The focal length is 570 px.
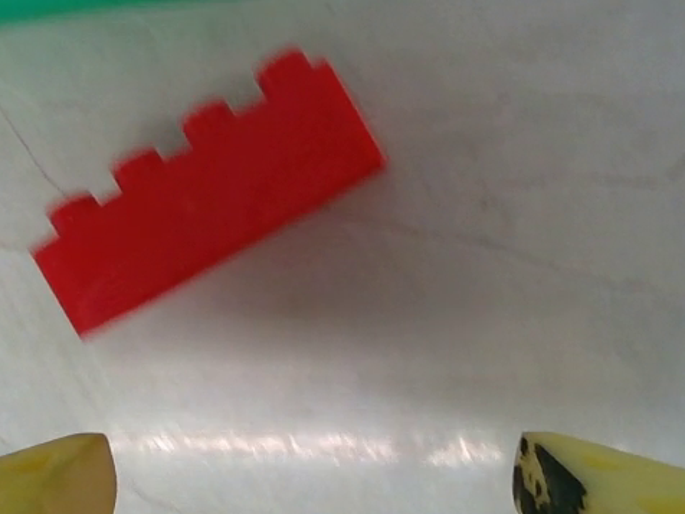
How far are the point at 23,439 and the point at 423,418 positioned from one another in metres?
0.103

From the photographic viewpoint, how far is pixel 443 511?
12.9 cm

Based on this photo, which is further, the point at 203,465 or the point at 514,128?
the point at 203,465

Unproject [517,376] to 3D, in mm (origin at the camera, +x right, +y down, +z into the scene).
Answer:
(37, 25, 123)

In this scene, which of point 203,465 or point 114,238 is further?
point 203,465

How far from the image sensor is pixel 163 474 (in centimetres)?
13.8

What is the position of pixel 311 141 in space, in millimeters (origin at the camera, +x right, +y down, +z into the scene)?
(-5, -18, 89)

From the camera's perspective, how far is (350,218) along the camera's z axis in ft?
0.399

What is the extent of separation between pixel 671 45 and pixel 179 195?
95 mm

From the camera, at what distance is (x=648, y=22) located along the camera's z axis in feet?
0.357

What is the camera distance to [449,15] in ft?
0.371

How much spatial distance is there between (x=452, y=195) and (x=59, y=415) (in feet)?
0.362

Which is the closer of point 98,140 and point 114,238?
point 114,238

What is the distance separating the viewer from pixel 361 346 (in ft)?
0.413

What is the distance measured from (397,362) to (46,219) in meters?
0.089

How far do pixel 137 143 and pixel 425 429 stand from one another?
0.299 feet

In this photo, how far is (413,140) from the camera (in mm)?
118

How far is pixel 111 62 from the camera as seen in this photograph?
0.123 metres

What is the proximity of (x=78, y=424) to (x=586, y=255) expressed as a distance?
125 millimetres

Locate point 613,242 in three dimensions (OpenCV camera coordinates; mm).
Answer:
(54, -3, 116)

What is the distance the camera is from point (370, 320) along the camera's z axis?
0.125m

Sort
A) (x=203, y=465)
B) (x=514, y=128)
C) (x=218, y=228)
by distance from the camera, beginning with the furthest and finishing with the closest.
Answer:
1. (x=203, y=465)
2. (x=514, y=128)
3. (x=218, y=228)

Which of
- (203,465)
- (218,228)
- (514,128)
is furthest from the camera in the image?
(203,465)
